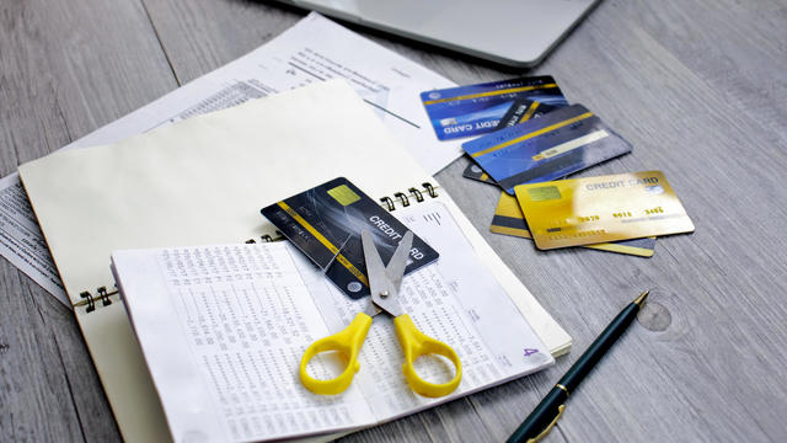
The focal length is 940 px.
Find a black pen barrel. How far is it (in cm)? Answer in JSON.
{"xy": [599, 347], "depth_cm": 47.1}
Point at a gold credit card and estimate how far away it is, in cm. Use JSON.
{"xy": [601, 209], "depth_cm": 53.5}
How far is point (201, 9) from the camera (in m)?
0.68
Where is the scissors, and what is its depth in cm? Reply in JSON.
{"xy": [401, 325], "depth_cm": 45.5}
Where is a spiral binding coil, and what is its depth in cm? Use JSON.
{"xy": [266, 239], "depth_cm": 50.4}
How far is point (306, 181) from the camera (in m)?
0.54
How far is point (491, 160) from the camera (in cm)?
56.3
